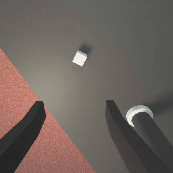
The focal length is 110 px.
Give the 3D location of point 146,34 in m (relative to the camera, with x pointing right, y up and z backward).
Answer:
(0.161, 0.141, -0.281)

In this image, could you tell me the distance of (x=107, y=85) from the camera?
14.05 inches

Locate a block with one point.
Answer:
(80, 58)

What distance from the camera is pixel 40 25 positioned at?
26.5cm

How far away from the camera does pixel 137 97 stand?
1.261 feet

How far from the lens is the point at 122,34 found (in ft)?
0.919

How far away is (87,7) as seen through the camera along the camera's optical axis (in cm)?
24.8

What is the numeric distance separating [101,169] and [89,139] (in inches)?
9.75

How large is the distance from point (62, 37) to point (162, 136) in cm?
37.6

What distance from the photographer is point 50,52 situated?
300 mm

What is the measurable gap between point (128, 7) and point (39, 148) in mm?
2363

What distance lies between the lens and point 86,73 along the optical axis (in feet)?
1.097

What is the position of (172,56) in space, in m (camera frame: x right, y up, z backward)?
(0.251, 0.088, -0.314)

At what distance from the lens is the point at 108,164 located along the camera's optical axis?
582 millimetres

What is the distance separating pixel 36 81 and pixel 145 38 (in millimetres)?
347
